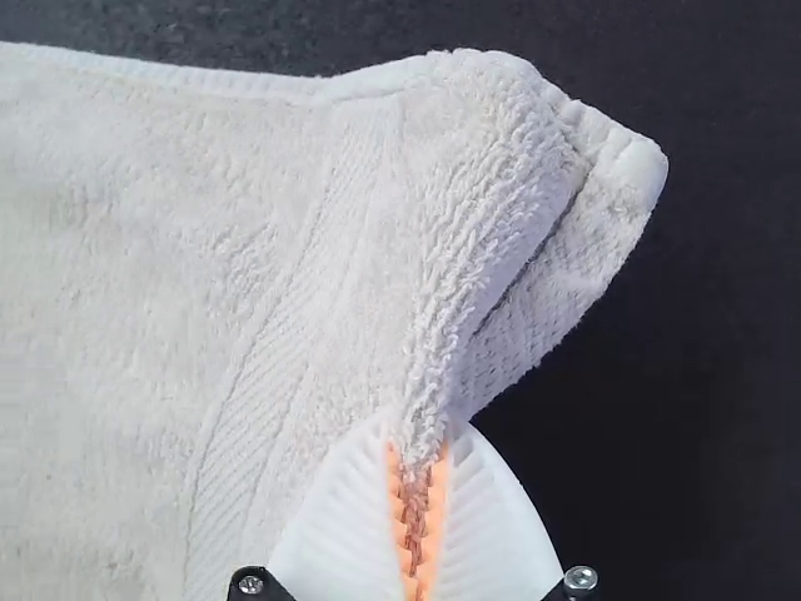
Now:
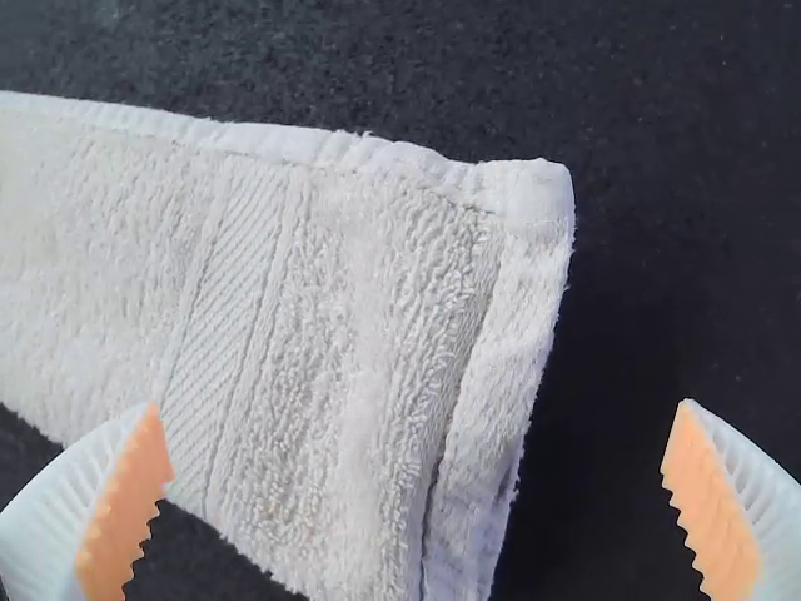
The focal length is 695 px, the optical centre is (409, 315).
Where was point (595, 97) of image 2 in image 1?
out of view
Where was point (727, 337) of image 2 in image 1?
out of view
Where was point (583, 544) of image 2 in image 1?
out of view
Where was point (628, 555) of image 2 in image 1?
out of view
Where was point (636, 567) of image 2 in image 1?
out of view
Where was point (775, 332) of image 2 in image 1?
out of view
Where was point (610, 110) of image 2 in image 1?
out of view
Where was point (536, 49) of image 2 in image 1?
out of view
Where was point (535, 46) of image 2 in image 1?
out of view
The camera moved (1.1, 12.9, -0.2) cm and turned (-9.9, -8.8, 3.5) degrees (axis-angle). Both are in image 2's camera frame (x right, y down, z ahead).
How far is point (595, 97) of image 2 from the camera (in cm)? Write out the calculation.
In image 1: out of view, so can't triangulate
Depth ≈ 15.9 cm
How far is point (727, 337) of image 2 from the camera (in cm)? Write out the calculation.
In image 1: out of view, so can't triangulate
Depth ≈ 14.6 cm
